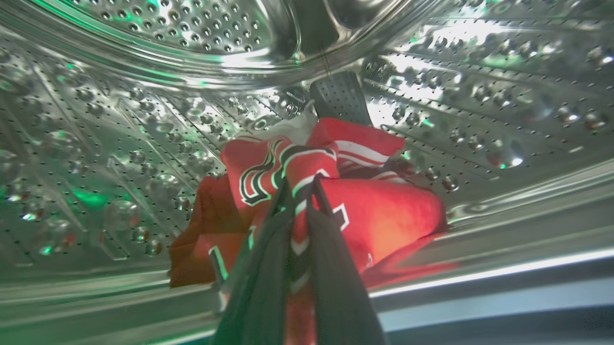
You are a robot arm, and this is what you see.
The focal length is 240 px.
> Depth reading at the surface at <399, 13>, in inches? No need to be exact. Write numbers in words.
eleven inches
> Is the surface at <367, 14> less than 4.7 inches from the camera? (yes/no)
no
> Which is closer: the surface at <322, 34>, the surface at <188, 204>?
the surface at <188, 204>
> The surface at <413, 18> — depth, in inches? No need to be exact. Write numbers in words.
eleven inches
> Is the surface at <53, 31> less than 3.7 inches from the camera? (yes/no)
no
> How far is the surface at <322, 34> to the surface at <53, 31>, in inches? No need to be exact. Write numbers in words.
eleven inches
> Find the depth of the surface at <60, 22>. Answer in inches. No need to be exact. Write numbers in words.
eight inches
